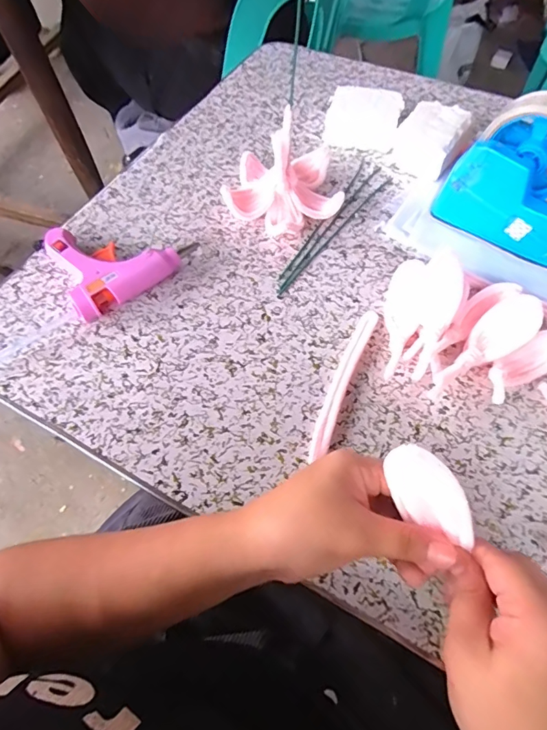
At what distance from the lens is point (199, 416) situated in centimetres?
35.3

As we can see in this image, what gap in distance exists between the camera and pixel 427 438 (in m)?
0.339

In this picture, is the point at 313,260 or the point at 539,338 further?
the point at 313,260

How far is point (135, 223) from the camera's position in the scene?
1.509 ft

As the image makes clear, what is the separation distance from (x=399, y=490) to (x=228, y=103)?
0.517 m

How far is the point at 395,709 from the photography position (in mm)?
374

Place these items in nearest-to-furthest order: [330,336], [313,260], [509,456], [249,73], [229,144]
[509,456]
[330,336]
[313,260]
[229,144]
[249,73]

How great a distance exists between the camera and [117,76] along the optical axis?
940 mm

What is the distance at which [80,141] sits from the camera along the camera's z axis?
1.037 metres

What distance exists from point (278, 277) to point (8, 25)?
84.4cm

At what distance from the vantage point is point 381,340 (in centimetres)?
38.3

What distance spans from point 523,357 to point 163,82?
0.842 metres

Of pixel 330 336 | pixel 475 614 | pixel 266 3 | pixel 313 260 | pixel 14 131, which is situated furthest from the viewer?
pixel 14 131

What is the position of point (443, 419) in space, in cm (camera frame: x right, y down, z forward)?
(13.1, 4.2, 34.7)

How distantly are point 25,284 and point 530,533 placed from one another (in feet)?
1.519

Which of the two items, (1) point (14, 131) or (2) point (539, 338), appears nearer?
(2) point (539, 338)

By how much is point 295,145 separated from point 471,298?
0.272m

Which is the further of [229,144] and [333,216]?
[229,144]

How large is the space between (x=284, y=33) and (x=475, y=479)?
2.417ft

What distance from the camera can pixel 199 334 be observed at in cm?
39.0

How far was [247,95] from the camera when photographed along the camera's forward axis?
1.841 ft

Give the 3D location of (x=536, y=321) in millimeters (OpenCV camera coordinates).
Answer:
(203, -34, 346)

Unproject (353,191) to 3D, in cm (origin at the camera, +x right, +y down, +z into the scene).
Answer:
(8.4, -18.2, 47.1)
